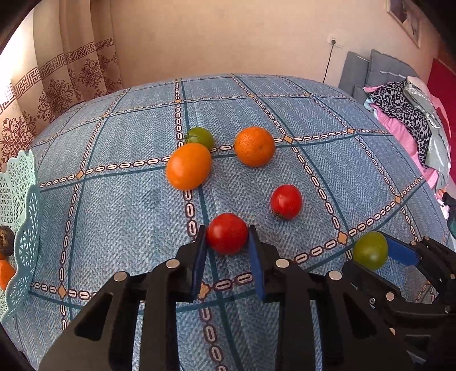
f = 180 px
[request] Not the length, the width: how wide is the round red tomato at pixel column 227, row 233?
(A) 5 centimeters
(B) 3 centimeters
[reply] (B) 3 centimeters
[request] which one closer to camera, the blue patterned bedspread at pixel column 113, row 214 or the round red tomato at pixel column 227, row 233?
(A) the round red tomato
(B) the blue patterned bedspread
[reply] (A) the round red tomato
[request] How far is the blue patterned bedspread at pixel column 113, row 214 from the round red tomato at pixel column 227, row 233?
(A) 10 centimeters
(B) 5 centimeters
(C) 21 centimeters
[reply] (A) 10 centimeters
